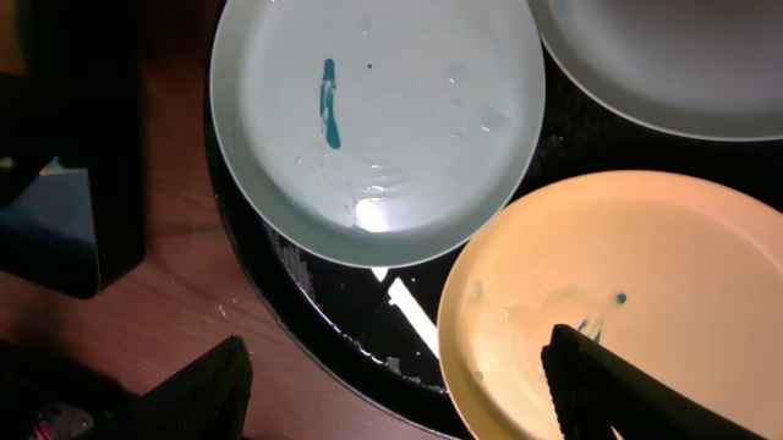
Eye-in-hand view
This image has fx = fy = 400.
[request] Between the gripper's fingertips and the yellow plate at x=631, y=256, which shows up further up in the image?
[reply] The yellow plate at x=631, y=256.
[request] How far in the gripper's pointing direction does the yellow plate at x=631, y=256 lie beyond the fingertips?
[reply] Roughly 10.8 cm.
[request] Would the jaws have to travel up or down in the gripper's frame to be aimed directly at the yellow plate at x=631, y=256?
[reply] Down.
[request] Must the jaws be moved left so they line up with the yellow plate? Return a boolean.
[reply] False
